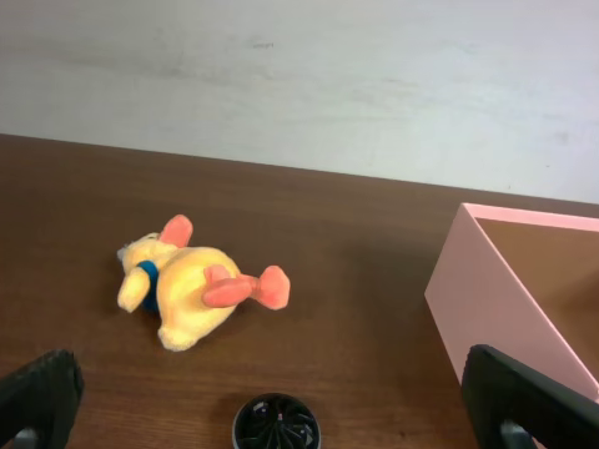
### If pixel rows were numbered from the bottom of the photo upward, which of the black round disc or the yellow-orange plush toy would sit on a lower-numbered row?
the black round disc

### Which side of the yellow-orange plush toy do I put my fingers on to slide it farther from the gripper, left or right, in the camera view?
right

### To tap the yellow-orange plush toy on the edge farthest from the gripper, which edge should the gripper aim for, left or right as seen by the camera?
left

